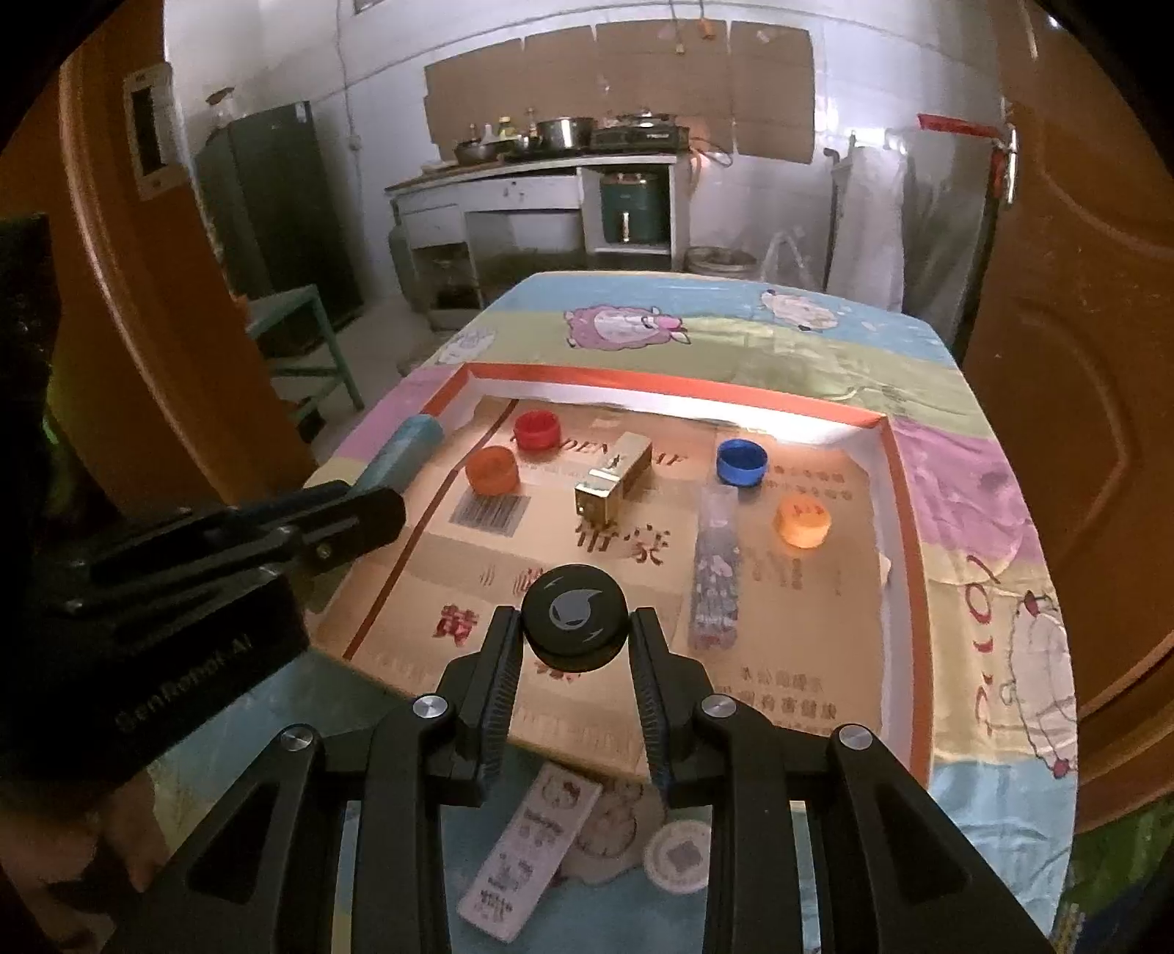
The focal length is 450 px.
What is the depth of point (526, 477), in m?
0.269
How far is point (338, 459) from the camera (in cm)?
30.9
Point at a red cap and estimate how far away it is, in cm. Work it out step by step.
Position in the image: (533, 430)
Edge pixels: (513, 431), (560, 431)
Size in the image = 560 - 513 = 47 px
True size ≈ 2.9 cm
Distance from the camera = focal length * true size / size in the image = 450 * 2.9 / 47 = 27.8 cm
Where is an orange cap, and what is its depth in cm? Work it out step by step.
Position in the image: (493, 470)
Edge pixels: (465, 475), (519, 469)
Size in the image = sqrt((519 - 465)^2 + (475 - 469)^2) = 54 px
True size ≈ 3.1 cm
Distance from the camera = focal length * true size / size in the image = 450 * 3.1 / 54 = 25.8 cm
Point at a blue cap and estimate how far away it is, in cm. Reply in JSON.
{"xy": [741, 462], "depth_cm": 24.7}
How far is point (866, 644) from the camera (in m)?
0.173
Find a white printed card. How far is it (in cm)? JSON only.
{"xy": [527, 851], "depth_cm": 12.9}
